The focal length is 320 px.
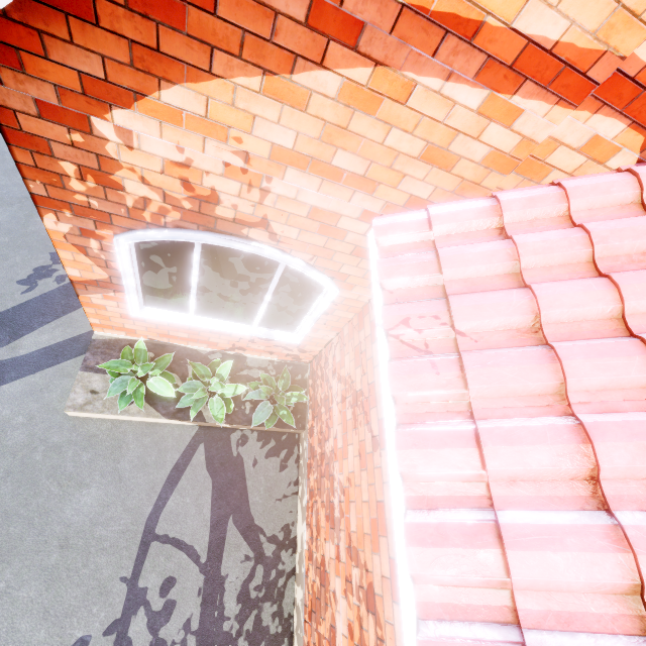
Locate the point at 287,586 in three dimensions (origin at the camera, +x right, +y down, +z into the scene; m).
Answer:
(-0.43, 3.20, 3.92)

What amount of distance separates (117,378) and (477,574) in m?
3.96

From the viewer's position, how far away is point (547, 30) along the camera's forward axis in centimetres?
149

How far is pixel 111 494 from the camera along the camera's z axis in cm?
370

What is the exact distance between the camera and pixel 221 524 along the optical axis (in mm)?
3955

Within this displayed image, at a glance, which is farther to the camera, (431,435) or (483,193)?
(483,193)

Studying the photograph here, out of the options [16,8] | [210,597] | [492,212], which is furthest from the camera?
[210,597]

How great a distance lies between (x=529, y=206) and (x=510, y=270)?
0.47 meters

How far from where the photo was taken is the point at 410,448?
5.09 ft

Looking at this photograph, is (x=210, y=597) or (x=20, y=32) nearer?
(x=20, y=32)

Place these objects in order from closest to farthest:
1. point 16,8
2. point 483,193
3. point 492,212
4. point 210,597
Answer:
1. point 16,8
2. point 492,212
3. point 483,193
4. point 210,597

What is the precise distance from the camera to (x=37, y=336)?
4.13 meters

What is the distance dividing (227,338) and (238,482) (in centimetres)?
189

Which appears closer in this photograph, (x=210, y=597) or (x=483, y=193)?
(x=483, y=193)

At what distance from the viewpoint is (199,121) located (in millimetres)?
1845

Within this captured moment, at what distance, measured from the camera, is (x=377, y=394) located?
2988 millimetres

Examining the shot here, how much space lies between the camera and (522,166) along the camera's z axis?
2.08m

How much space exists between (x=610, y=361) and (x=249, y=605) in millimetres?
4353

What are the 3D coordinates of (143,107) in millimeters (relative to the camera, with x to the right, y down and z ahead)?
(-987, -1187, 1779)

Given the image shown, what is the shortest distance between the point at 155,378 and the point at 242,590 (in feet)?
8.82

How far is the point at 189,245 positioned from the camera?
9.12ft

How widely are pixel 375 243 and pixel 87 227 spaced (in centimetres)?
226

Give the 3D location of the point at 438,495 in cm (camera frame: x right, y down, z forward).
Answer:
(54, 81, 151)
